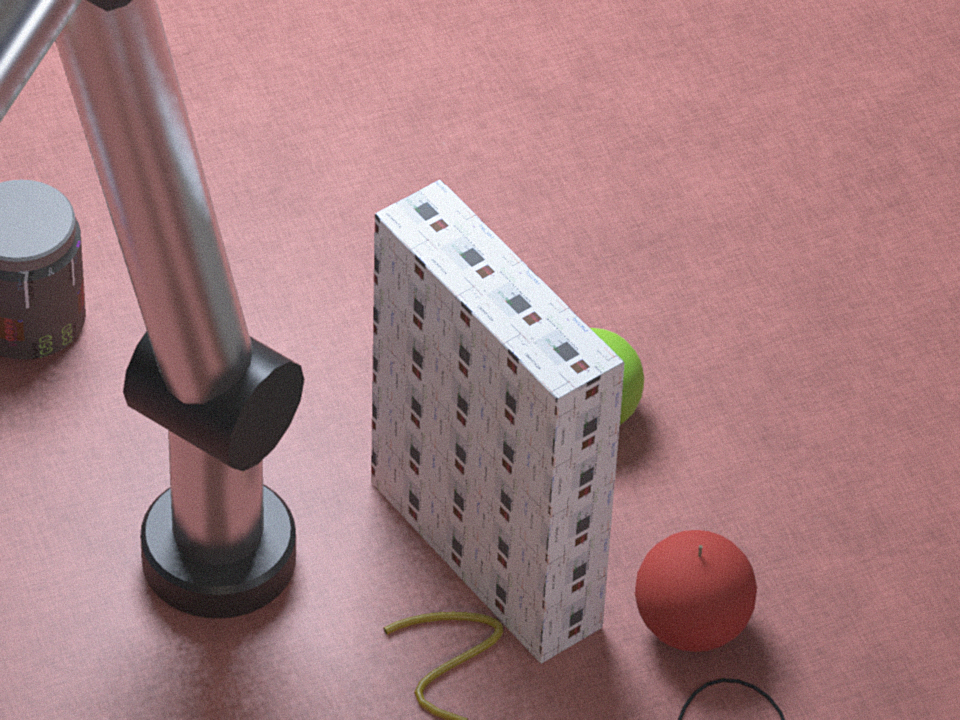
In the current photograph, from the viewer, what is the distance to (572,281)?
318.1cm

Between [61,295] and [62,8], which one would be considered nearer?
[62,8]

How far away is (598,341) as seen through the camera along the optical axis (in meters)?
2.77

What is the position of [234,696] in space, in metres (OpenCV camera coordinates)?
(-0.168, 0.230, 2.920)

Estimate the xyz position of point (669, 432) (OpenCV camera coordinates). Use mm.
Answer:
(137, 52, 3086)

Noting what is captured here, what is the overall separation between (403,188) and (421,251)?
0.43 m

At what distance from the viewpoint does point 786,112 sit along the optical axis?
3.30 meters

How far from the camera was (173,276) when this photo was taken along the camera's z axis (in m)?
2.68

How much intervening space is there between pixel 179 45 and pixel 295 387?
557 millimetres

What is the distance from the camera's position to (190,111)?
10.779 ft

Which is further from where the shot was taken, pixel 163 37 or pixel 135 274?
pixel 135 274

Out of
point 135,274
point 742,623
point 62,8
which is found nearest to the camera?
point 62,8

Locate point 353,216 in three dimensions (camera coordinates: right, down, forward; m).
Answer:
(-0.095, -0.108, 3.218)

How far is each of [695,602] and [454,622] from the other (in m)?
0.18

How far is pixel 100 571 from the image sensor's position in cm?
298.8

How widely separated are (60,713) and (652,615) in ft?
1.34

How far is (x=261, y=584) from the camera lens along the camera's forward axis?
115.98 inches

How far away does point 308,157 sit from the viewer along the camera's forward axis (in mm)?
3257

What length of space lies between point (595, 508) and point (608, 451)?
2.16 inches

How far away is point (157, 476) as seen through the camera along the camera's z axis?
3046 millimetres

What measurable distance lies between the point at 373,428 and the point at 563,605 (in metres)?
0.20

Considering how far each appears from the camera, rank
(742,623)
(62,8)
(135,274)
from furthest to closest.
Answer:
(742,623)
(135,274)
(62,8)
